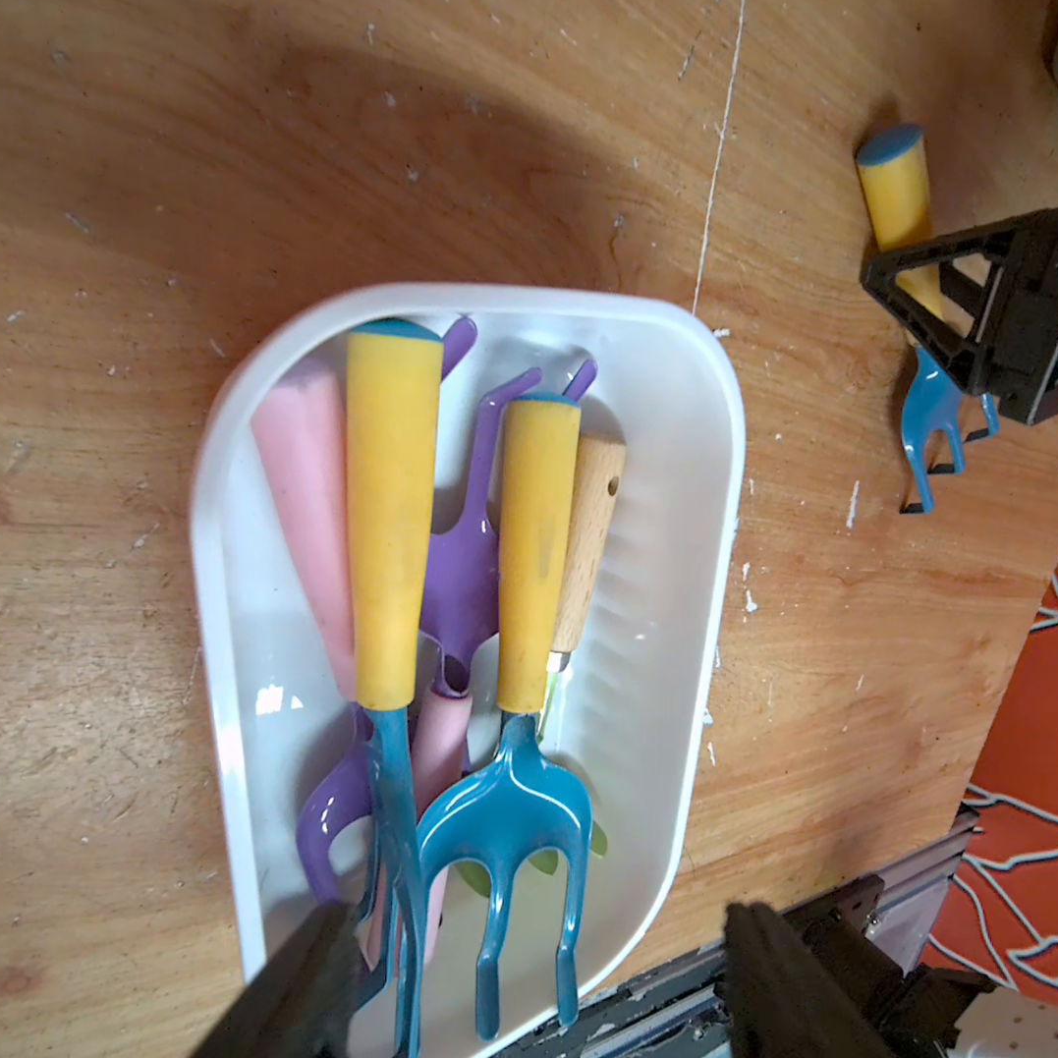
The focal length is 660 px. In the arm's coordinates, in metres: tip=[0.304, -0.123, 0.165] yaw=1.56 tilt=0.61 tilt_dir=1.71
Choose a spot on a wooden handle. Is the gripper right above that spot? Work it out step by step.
Wooden handle: pixel (603, 453)
Going straight down, the gripper lands at: (263, 580)
Offset right in the image ≈ 0.115 m
Offset up in the image ≈ 0.027 m
Image right, in the arm's axes = (cos(yaw), sin(yaw)) = (cos(1.56), sin(1.56)) = (0.011, 1.000)
Image up, in the arm's axes = (-sin(yaw), cos(yaw)) = (-1.000, 0.011)
Move = offset right × image right + offset up × image up = 0.115 × (0.011, 1.000) + 0.027 × (-1.000, 0.011) = (-0.026, 0.115) m
Goal = tip + move = (0.304, -0.123) + (-0.026, 0.115) = (0.278, -0.008) m
Distance to move = √((-0.026)² + 0.115²) = 0.118 m
Lined up (within 0.02 m)? 0.118 ≥ 0.02, so no
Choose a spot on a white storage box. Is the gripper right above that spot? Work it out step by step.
White storage box: pixel (662, 396)
Going straight down, the gripper lands at: (263, 580)
Offset right in the image ≈ 0.128 m
Offset up in the image ≈ 0.046 m
Image right, in the arm's axes = (cos(yaw), sin(yaw)) = (cos(1.56), sin(1.56)) = (0.011, 1.000)
Image up, in the arm's axes = (-sin(yaw), cos(yaw)) = (-1.000, 0.011)
Move = offset right × image right + offset up × image up = 0.128 × (0.011, 1.000) + 0.046 × (-1.000, 0.011) = (-0.045, 0.129) m
Goal = tip + move = (0.304, -0.123) + (-0.045, 0.129) = (0.259, 0.006) m
Distance to move = √((-0.045)² + 0.129²) = 0.137 m
Lined up (within 0.02 m)? 0.137 ≥ 0.02, so no
